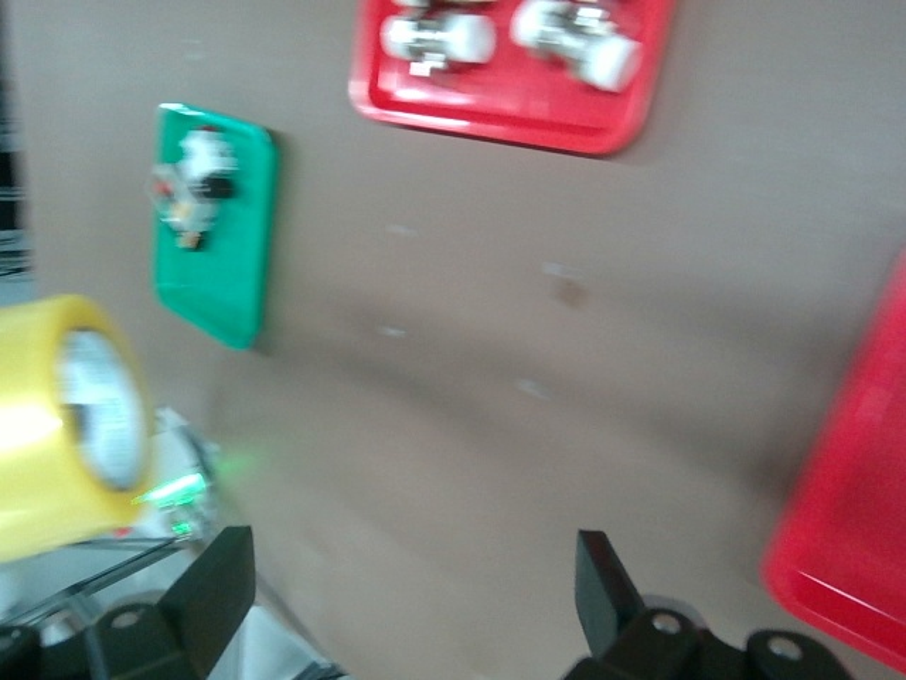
> distance from camera to the tape?
Roughly 217 millimetres from the viewpoint.
> In the wrist camera, up or down from the end effector centerline, how far is the tape?
Target offset 18 millimetres up.
> How far left or right of the fingertips is the tape?
It comes to 140 millimetres to the left.
